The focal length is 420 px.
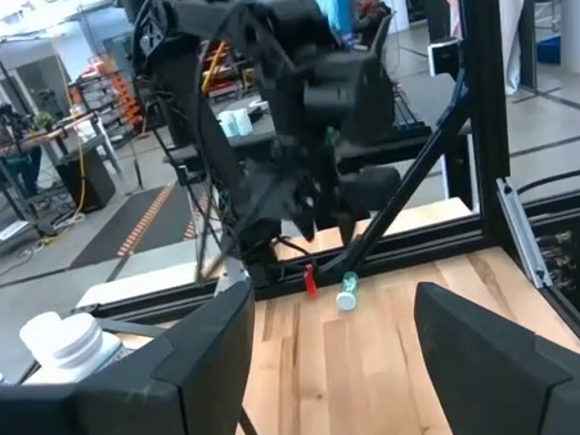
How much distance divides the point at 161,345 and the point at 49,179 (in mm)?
4807

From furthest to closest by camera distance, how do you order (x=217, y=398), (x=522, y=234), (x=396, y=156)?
(x=396, y=156), (x=522, y=234), (x=217, y=398)

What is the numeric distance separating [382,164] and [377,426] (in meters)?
0.641

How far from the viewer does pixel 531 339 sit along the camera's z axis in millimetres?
72

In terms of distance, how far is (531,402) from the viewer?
60 mm

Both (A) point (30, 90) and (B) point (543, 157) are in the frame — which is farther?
(A) point (30, 90)

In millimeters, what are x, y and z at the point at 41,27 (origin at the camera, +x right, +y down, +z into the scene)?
(-2491, -1904, 4234)

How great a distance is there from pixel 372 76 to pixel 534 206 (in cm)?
41.5

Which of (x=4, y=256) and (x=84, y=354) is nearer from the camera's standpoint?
(x=84, y=354)

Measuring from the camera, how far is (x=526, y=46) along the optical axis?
346.1 cm

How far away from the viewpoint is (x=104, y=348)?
29.5cm

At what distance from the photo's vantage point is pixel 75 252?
322.8 cm

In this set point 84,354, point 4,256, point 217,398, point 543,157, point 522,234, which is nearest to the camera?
point 217,398

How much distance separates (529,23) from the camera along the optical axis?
3.392m

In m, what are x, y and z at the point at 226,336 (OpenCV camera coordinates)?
(-0.012, 0.023, 0.079)

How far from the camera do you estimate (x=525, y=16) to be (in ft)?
11.069

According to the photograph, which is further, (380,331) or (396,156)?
(396,156)

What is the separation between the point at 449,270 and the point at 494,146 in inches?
7.02

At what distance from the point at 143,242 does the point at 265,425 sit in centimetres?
277.0

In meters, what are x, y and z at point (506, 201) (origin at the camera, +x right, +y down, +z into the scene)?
(0.287, -0.021, 0.546)

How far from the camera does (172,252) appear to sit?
8.934 ft

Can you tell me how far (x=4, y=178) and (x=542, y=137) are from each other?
440.4 centimetres

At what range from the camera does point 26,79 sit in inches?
164.75
